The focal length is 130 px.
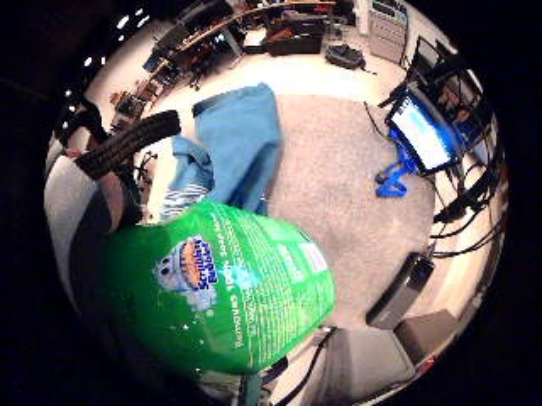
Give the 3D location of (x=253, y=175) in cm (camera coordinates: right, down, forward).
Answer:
(-3.4, -3.2, 19.7)

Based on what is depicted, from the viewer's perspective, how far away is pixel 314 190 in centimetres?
20.5

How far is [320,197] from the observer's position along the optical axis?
0.660 ft

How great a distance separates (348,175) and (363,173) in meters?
0.028

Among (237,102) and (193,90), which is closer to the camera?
(237,102)

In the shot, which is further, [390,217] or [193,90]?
[193,90]

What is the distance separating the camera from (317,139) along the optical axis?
21.2 cm

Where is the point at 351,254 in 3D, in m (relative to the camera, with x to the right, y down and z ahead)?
(0.122, 0.095, 0.174)

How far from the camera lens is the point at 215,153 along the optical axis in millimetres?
210

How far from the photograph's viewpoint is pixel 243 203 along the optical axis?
197 millimetres

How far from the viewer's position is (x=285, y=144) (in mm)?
226

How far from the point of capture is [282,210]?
0.711 feet

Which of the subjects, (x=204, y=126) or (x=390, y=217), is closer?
(x=390, y=217)

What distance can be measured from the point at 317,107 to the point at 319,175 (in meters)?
0.145

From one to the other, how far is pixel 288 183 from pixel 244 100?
0.211 metres

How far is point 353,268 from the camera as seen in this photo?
0.169 meters

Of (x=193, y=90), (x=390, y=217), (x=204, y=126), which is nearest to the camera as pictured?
(x=390, y=217)

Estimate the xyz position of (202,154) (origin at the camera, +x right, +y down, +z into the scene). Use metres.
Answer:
(-0.150, -0.084, 0.234)

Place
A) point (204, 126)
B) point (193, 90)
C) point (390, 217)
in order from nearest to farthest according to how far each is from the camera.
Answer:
1. point (390, 217)
2. point (204, 126)
3. point (193, 90)

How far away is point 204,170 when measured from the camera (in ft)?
0.769

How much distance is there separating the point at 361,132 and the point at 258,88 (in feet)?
0.791

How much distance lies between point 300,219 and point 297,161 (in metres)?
0.099

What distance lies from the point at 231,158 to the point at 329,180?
6.39 inches
